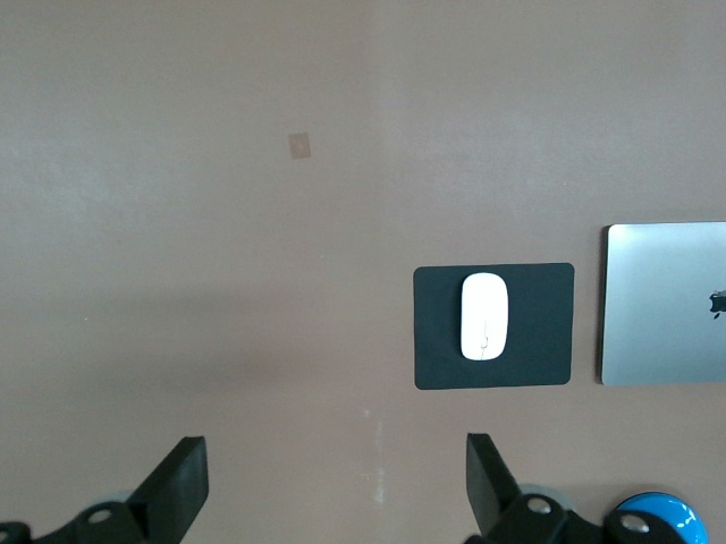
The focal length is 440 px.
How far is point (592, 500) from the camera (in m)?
0.608
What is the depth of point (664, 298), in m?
0.567
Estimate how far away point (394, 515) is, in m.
0.603
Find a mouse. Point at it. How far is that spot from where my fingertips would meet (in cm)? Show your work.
Where the fingertips would meet: pixel (338, 442), depth ≈ 16.4 cm
Mouse: pixel (484, 316), depth ≈ 55.9 cm
Ahead = object depth - fingertip depth = 55.9 - 16.4 = 39.5 cm
Right of the fingertips ≈ 16.1 cm
Down from the fingertips ≈ -1.2 cm
Straight-line distance = sqrt(ahead^2 + right^2 + down^2) = sqrt(39.5^2 + 16.1^2 + (-1.2)^2) = 42.7 cm
